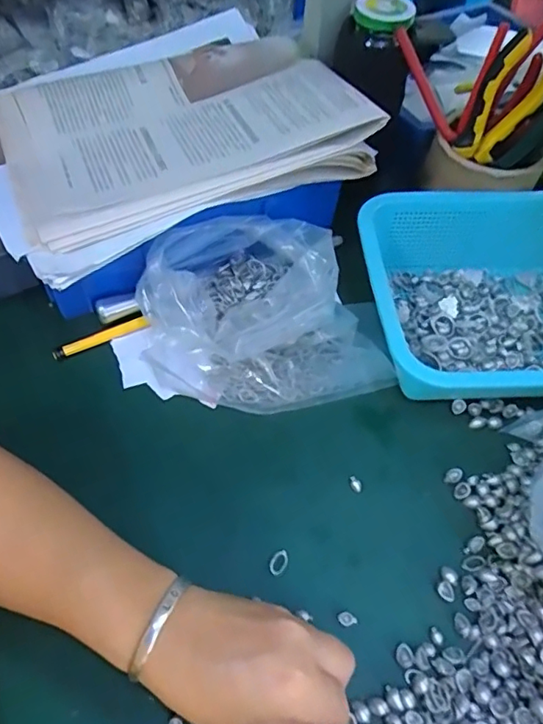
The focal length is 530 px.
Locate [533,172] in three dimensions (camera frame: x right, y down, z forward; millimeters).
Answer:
(221, -160, 472)

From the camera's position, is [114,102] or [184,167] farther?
[114,102]

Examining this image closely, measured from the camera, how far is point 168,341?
42.7 cm

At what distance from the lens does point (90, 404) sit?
1.433ft

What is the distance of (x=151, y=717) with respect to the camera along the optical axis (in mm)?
293

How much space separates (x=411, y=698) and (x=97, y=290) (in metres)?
0.367

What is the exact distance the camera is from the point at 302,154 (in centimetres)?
40.6

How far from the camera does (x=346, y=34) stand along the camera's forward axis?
452mm

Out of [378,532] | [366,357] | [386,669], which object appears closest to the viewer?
[386,669]

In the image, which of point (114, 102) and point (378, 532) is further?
point (114, 102)

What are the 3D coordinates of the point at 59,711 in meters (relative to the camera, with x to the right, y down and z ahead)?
(-0.122, 0.203, 0.292)

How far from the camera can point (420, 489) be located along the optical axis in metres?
0.388

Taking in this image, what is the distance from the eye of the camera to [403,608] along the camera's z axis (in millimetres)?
341

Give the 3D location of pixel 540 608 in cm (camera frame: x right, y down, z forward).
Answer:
(16.4, 15.1, 33.2)

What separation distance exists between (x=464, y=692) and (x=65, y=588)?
23.7cm

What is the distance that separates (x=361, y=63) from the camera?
47.3 cm

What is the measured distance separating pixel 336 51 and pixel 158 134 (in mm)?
170

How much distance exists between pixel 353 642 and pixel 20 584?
0.201 m

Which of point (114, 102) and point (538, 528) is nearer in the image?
point (538, 528)

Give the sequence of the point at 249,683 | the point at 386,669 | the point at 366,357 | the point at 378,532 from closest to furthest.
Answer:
the point at 249,683 < the point at 386,669 < the point at 378,532 < the point at 366,357

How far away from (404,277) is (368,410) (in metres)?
0.141

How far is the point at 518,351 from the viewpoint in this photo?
46.0 centimetres

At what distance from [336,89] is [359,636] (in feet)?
1.316
